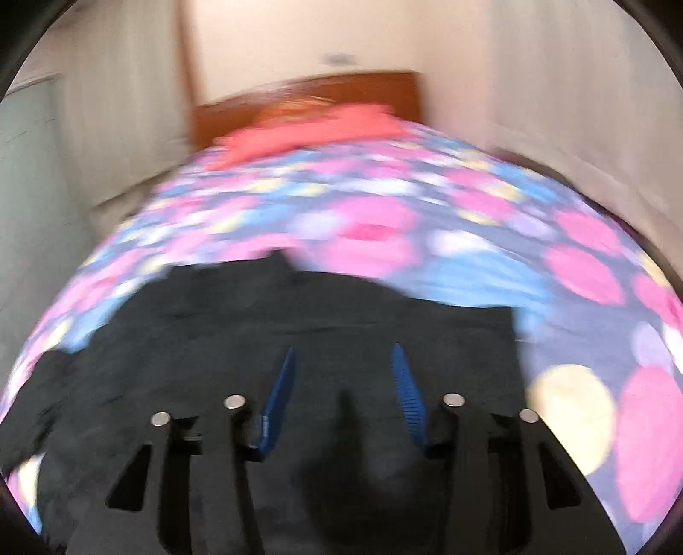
The picture puts the spot at 126,212 at a depth of 152.6 centimeters.
The spot at 156,340 and the spot at 486,401 are 31.4 centimeters apart.
The spot at 353,137 appears at a camera distance of 98.0 centimeters.
The camera sees the spot at 503,298 at a depth of 24.5 centimeters.
From the lens, the spot at 156,340 is about 22.6 centimeters away.
